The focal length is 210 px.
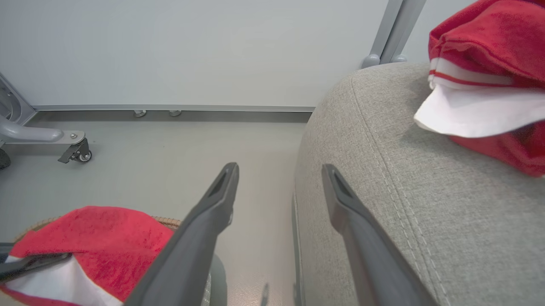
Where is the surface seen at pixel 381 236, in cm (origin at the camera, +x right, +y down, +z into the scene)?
(3.5, 2.7, 6.6)

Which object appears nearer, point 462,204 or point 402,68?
point 462,204

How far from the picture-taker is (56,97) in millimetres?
562

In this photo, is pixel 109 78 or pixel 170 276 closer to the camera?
pixel 170 276

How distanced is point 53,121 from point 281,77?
0.750 meters

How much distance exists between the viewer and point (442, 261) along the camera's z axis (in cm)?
11.5

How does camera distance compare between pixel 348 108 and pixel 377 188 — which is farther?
pixel 348 108

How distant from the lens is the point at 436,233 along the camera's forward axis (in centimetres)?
12.4

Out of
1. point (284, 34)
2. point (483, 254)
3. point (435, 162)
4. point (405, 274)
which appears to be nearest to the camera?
point (405, 274)

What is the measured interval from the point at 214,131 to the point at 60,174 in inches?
16.39

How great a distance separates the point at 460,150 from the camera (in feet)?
0.482

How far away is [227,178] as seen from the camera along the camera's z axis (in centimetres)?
9.5

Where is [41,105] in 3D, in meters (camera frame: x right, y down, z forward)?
(-0.678, -0.140, 0.579)

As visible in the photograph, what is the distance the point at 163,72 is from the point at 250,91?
0.224m

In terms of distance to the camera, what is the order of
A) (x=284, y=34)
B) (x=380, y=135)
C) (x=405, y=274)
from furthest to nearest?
(x=284, y=34) → (x=380, y=135) → (x=405, y=274)

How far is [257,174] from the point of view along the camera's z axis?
1.778 feet

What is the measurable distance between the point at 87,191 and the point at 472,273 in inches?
27.01

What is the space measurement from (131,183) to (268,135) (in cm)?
38.4

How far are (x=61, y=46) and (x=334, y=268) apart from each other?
701mm

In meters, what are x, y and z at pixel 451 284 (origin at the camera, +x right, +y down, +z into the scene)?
(0.097, 0.072, 0.108)

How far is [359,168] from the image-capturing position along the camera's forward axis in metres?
0.181

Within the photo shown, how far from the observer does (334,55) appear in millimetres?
498

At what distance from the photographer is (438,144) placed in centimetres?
15.6
